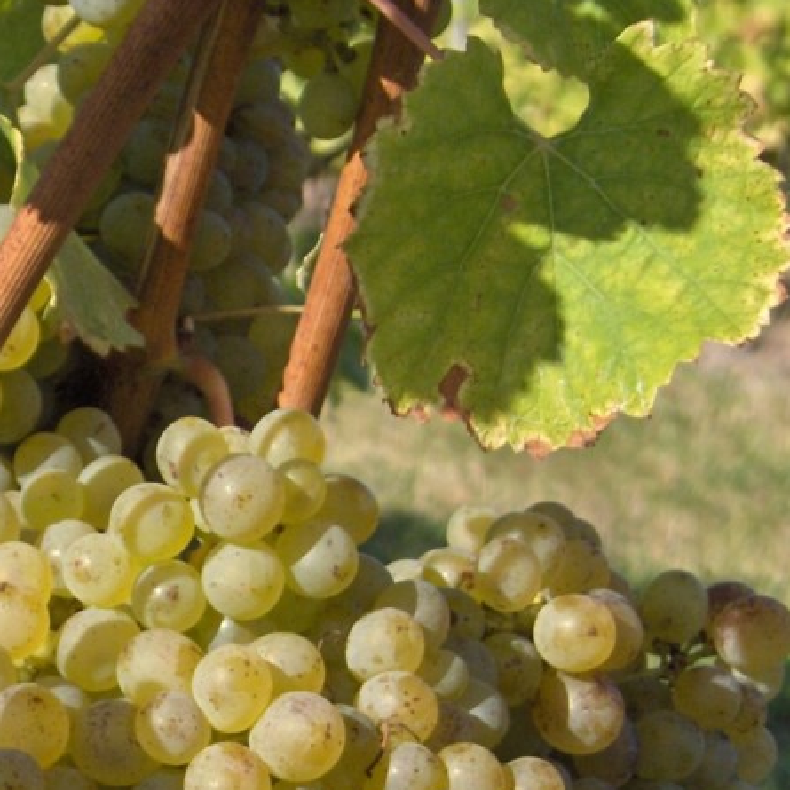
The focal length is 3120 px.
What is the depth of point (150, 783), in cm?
48.9
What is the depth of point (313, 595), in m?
0.50
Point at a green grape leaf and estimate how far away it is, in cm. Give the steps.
Pixel: (563, 242)
Edges: (371, 329), (755, 158)
Span in the image = sqrt((755 - 371)**2 + (329 - 158)**2) = 420 px
Real span ~ 6.7 cm
Distance = focal length * real span / span in the image = 3120 * 6.7 / 420 = 49.8 cm
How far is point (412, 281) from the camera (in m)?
0.50
